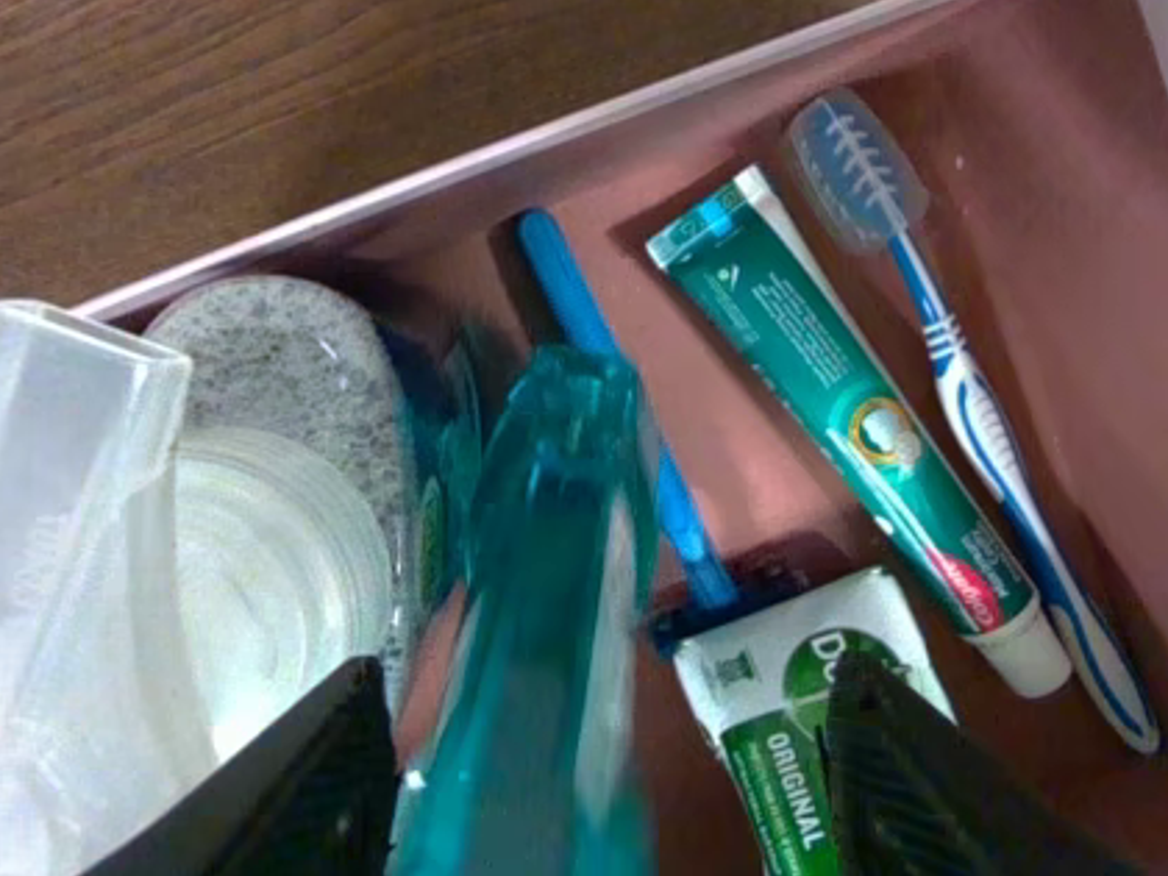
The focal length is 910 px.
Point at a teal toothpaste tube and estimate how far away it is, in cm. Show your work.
Location: (730, 251)
Edge pixels: (698, 204), (1027, 697)
Apparent size = √((1027 - 698)² + (697 - 204)²) = 593 px
Real size ≈ 15.2 cm
Depth = focal length × real size / apparent size = 910 × 15.2 / 593 = 23.3 cm
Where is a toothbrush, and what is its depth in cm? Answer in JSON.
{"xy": [871, 198], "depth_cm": 21.4}
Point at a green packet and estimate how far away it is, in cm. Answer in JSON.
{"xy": [760, 663], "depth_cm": 21.5}
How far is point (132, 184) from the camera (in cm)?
22.8
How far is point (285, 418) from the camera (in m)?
0.13
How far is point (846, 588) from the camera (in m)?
0.22
